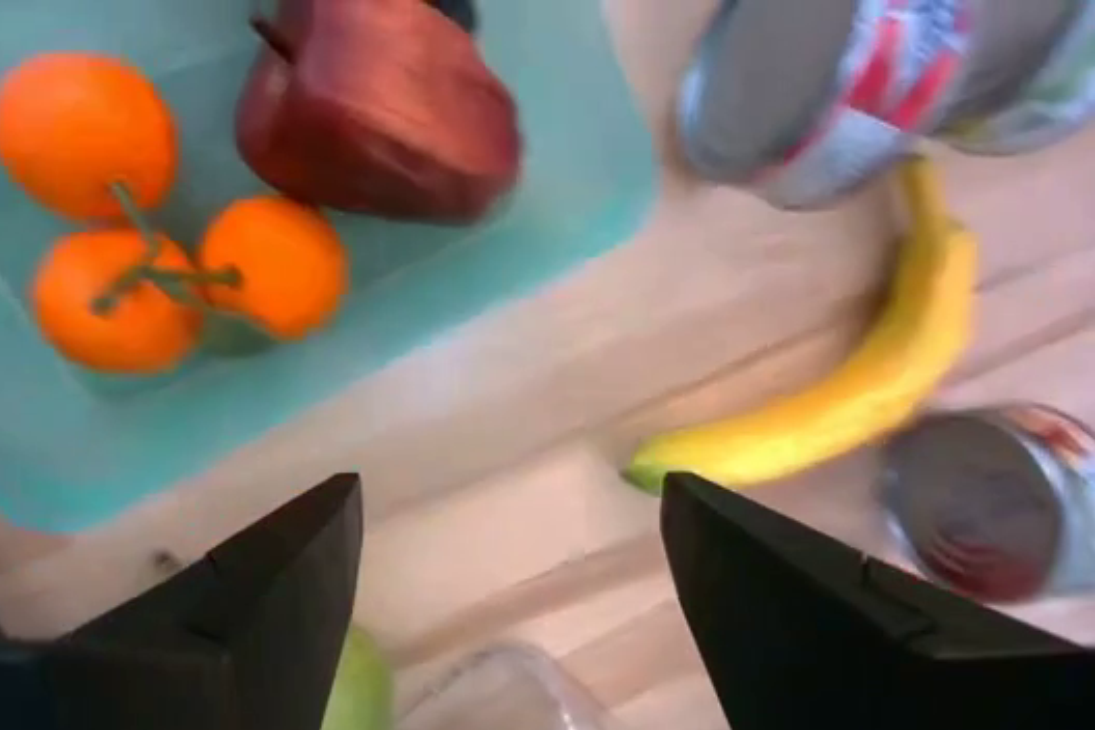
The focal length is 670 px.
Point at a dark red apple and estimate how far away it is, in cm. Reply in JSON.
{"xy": [380, 115], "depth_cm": 17.0}
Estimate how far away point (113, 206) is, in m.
0.19
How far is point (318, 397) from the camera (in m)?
0.24
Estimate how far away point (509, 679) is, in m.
0.30
